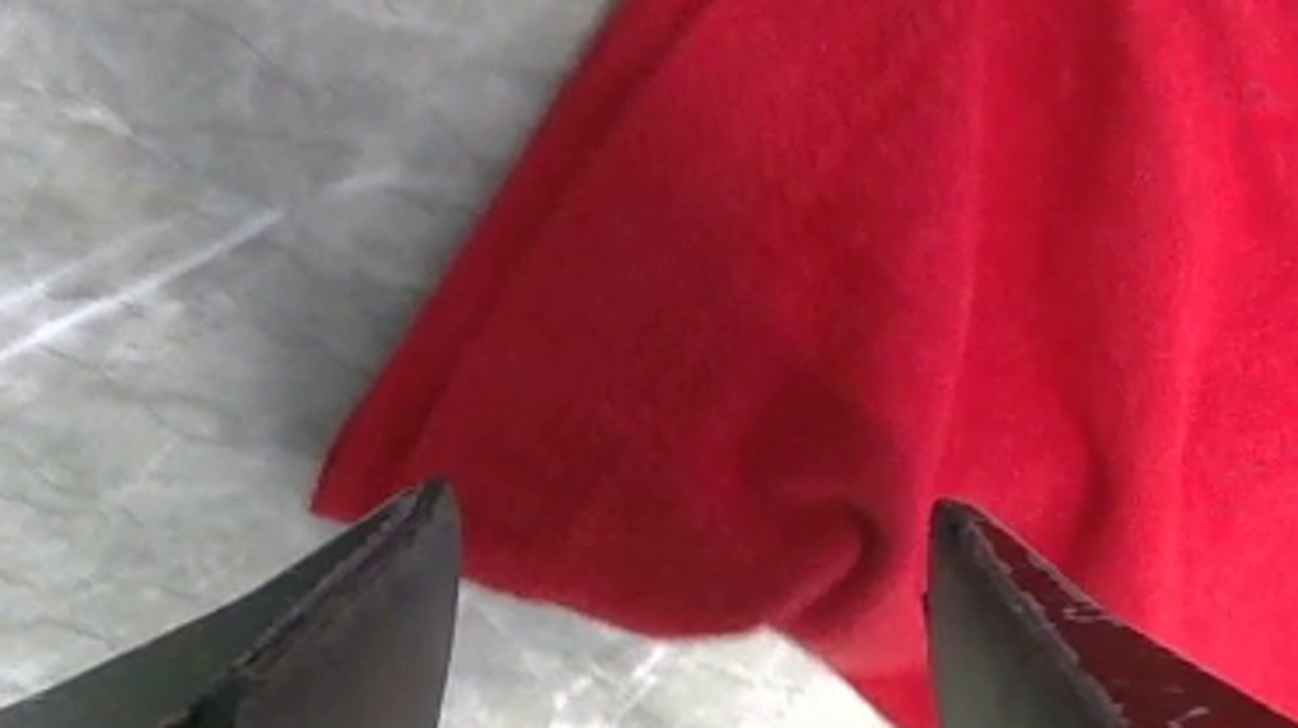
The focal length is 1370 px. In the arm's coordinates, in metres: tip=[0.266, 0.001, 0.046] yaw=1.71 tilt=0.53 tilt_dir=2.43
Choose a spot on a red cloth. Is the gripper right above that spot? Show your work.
Red cloth: at (1201, 148)
Spot straight below the gripper: (600, 387)
Gap right in the picture ≈ 0.090 m
Gap up in the picture ≈ 0.019 m
Picture right, in the arm's axes = (cos(yaw), sin(yaw)) = (cos(1.71), sin(1.71)) = (-0.139, 0.990)
Picture up, in the arm's axes = (-sin(yaw), cos(yaw)) = (-0.990, -0.139)
Move = gap right * picture right + gap up * picture up = 0.090 * (-0.139, 0.990) + 0.019 * (-0.990, -0.139) = (-0.031, 0.086) m
New position = tip + move = (0.266, 0.001) + (-0.031, 0.086) = (0.235, 0.087) m
Length of the move = sqrt((-0.031)^2 + 0.086^2) = 0.091 m
Lined up (within 0.02 m)? 0.091 >= 0.02, so no
